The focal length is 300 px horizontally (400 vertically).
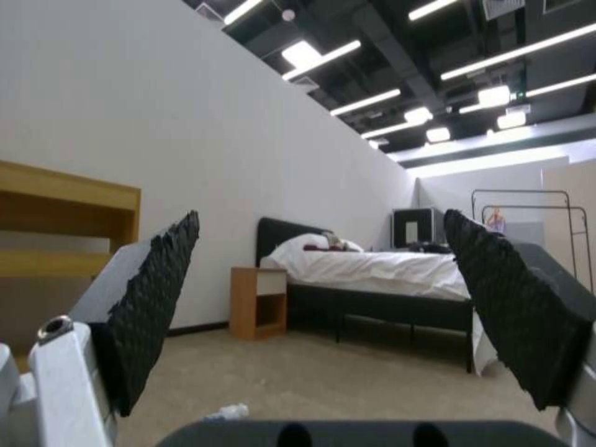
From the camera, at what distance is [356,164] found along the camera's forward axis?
469.9 cm

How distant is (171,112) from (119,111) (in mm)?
391

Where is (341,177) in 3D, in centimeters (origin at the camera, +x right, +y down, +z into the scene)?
(60.9, -47.0, 436.0)

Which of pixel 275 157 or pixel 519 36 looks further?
pixel 519 36

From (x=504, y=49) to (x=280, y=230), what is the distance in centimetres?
500.8

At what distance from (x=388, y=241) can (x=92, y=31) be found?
470.7 centimetres

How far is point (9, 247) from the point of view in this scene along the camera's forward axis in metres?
1.637

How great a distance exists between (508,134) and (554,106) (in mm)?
935

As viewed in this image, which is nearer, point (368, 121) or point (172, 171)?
point (172, 171)

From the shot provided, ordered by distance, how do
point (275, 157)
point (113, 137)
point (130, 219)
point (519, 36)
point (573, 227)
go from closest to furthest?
1. point (130, 219)
2. point (113, 137)
3. point (275, 157)
4. point (573, 227)
5. point (519, 36)

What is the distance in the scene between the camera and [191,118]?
2552 millimetres

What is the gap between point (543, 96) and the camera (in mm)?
6578

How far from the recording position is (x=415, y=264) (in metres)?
2.089

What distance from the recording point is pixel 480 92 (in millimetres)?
6539

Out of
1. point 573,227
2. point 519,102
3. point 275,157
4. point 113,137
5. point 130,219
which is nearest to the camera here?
point 130,219

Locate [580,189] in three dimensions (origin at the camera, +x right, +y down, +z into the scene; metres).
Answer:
(3.988, -0.338, 4.295)

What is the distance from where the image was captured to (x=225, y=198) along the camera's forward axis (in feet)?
9.095

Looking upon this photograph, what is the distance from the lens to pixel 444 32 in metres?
5.344

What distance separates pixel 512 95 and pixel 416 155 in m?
2.342

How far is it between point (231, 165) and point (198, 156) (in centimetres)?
35.2

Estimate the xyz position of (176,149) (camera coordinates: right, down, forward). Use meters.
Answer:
(-0.989, -0.435, 2.432)

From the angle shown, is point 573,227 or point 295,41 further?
point 295,41

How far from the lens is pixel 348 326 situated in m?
3.007
